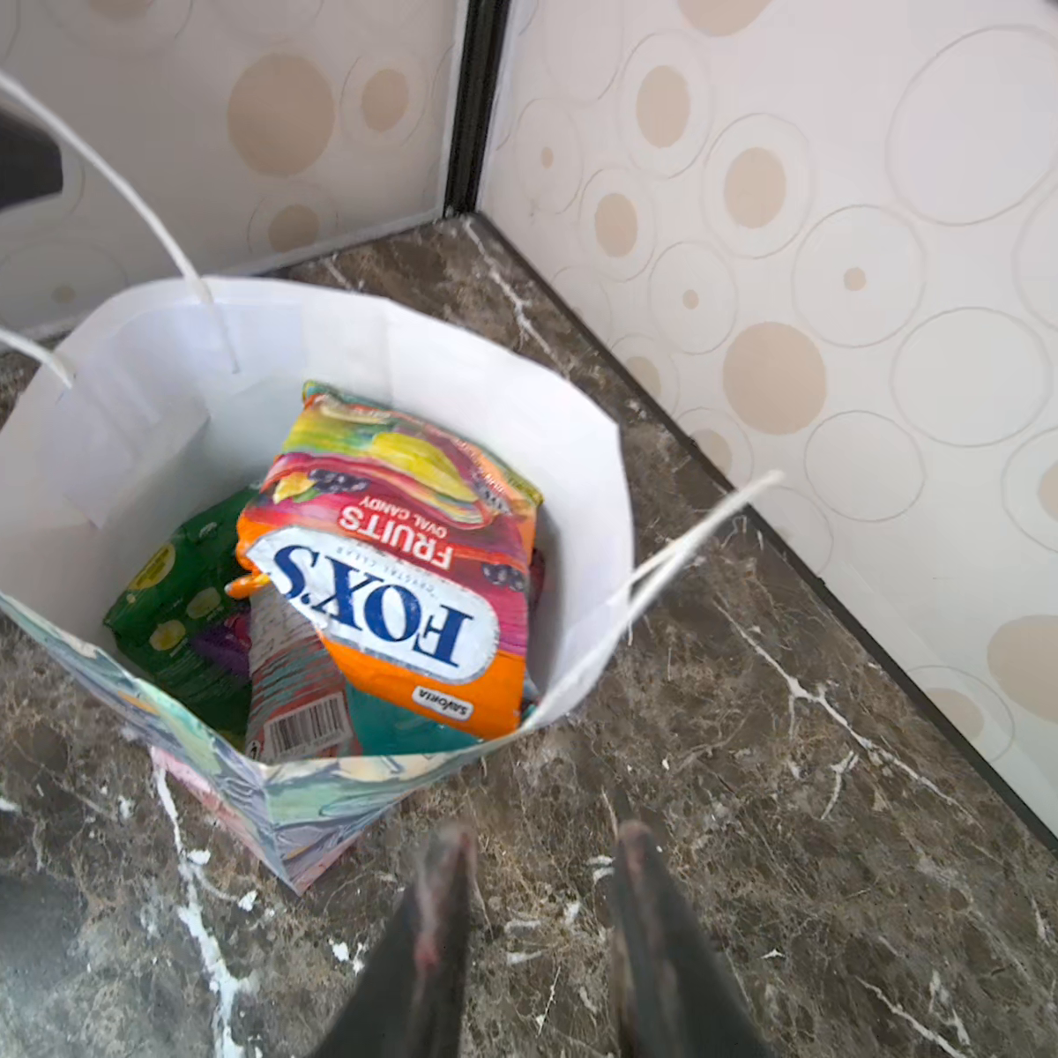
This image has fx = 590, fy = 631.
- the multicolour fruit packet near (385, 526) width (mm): 114
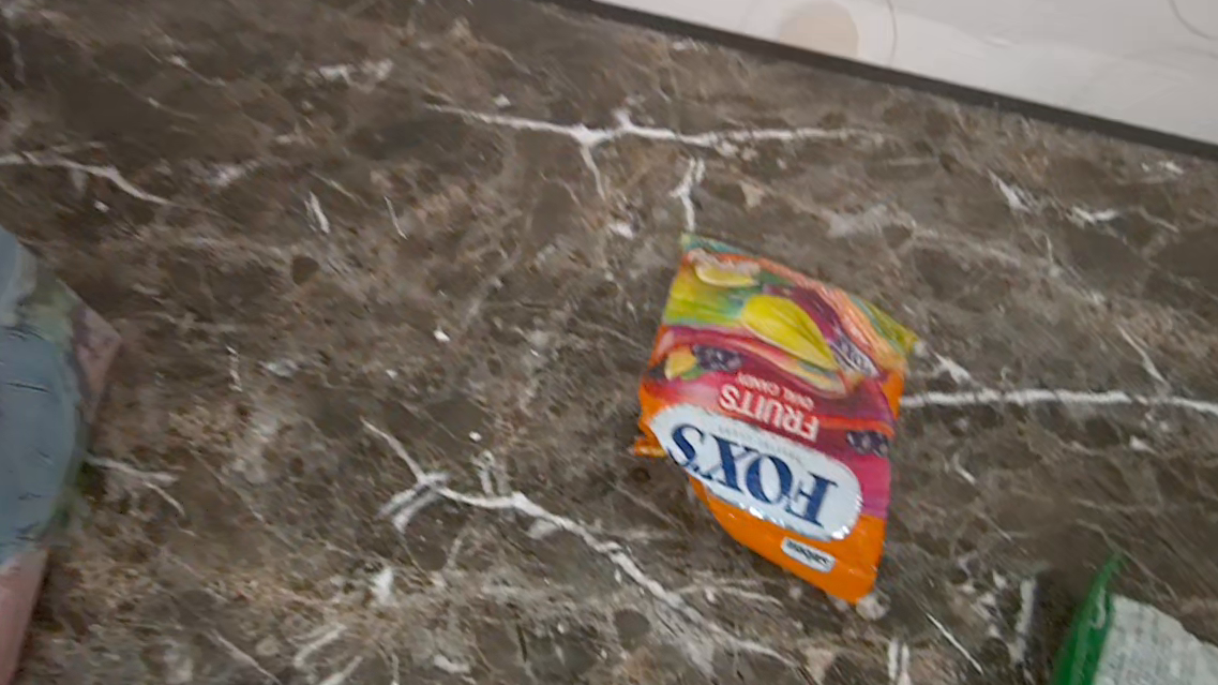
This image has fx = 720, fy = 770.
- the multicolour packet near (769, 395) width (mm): 116
